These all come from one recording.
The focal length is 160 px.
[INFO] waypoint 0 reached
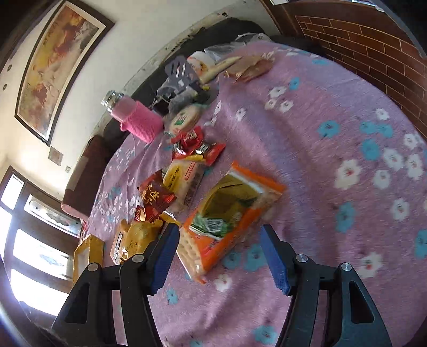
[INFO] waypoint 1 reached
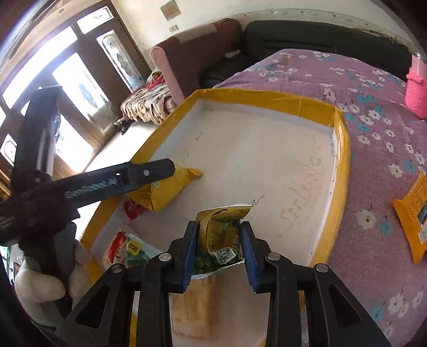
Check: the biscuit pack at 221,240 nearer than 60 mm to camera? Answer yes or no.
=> no
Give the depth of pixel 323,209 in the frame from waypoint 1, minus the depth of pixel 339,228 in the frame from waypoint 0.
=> 38 mm
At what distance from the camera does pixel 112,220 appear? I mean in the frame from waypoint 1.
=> 187 mm
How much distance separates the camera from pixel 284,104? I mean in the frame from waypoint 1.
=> 188 mm
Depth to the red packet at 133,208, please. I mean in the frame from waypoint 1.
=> 185 mm
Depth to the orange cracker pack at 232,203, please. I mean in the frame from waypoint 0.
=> 133 mm
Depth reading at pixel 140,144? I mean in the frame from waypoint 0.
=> 479 mm
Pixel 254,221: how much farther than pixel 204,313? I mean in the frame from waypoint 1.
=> 44 mm
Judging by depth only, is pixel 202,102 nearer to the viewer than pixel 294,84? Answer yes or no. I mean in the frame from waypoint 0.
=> no
